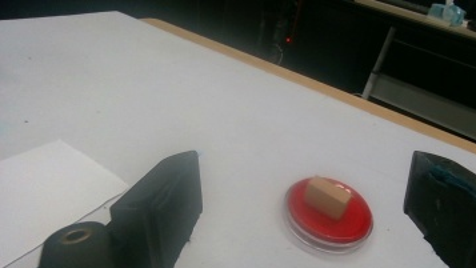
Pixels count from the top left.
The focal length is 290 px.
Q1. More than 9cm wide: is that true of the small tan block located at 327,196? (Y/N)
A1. N

